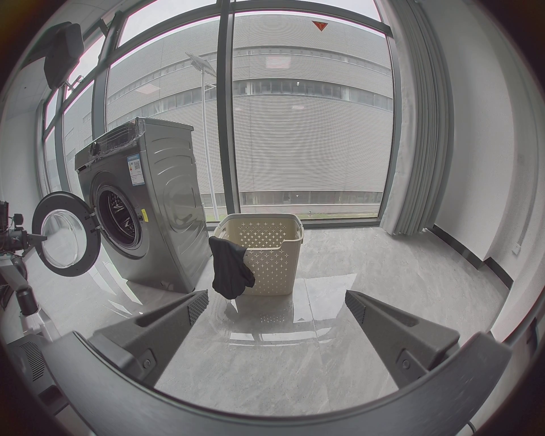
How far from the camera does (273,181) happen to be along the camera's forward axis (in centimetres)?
122.8

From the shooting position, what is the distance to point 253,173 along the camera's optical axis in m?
1.197

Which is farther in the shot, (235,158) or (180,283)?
(235,158)

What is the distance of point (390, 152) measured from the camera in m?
1.105

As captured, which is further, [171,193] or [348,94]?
[348,94]

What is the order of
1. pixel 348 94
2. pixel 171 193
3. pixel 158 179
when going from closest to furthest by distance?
1. pixel 158 179
2. pixel 171 193
3. pixel 348 94

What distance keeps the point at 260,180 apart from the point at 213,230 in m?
0.645

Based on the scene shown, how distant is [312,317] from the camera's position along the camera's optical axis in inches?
22.89

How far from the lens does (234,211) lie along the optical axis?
1.162m

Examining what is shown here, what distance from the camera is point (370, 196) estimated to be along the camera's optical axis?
129.5 cm

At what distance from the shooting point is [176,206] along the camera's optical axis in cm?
59.7

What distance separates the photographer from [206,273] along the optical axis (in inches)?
32.84

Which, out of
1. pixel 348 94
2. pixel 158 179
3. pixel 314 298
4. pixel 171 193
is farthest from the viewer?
pixel 348 94

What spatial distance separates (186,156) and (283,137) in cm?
75.1

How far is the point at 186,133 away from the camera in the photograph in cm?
63.5

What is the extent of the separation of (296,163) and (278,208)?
0.425 meters

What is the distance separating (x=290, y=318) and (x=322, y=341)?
0.563ft

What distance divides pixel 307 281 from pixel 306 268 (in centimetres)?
10.6

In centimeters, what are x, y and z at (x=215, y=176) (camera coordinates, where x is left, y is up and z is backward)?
(47.6, 34.3, -115.3)

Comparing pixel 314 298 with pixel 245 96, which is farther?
pixel 245 96

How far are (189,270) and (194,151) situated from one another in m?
0.929

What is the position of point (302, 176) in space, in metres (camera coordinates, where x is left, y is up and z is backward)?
(-0.253, 0.348, -1.214)

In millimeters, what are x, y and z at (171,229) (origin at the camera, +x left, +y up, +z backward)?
(439, -50, -558)
